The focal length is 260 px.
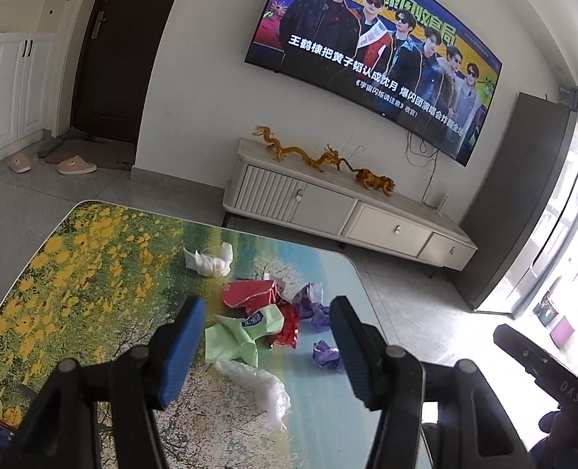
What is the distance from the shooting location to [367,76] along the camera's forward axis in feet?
3.74

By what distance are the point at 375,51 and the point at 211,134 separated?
3.250 feet

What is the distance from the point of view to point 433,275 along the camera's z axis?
1.75 metres

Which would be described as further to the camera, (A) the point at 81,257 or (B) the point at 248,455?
(A) the point at 81,257

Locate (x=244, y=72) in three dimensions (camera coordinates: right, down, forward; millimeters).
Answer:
(-210, -815, 1124)

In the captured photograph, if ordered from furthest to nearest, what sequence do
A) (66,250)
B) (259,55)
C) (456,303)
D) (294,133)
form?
(456,303), (294,133), (259,55), (66,250)

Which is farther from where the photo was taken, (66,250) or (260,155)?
(260,155)

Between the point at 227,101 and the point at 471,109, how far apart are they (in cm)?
152.3

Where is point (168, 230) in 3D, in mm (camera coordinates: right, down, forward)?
(-212, -8, 429)

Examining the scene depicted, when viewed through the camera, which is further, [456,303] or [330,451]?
[456,303]

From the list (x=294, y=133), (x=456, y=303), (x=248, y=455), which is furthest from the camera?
(x=456, y=303)

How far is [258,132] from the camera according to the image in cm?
118.4

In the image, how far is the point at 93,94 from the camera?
147.1 centimetres

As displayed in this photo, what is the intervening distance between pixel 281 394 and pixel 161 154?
56.87 inches

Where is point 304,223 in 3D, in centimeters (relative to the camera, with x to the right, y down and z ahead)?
(8.0, -5.5, 133.9)

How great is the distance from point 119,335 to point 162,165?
1.34 meters

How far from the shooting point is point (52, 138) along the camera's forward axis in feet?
4.40

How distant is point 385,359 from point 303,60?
4.363 feet

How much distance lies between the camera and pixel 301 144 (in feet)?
4.50

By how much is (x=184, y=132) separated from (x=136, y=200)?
0.46 metres

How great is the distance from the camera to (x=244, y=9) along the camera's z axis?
0.93 meters

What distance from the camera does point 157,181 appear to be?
1.40m

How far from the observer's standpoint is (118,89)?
59.08 inches
